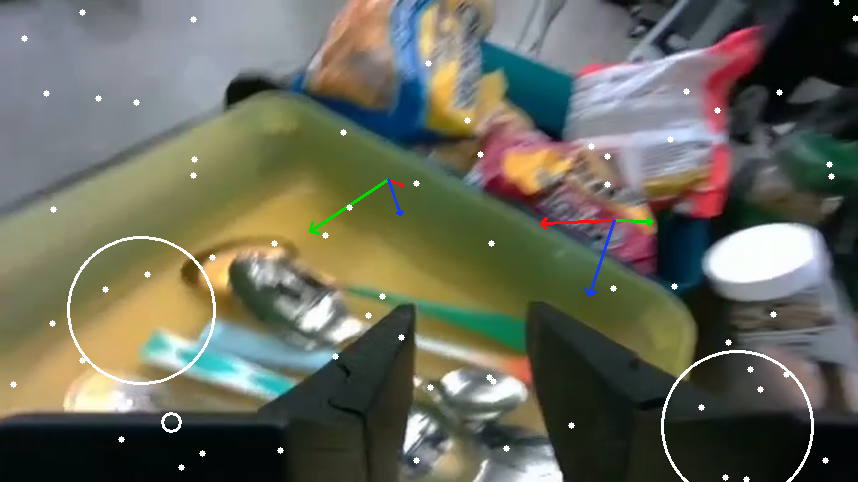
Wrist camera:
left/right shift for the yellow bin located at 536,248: 1.7 inches right.
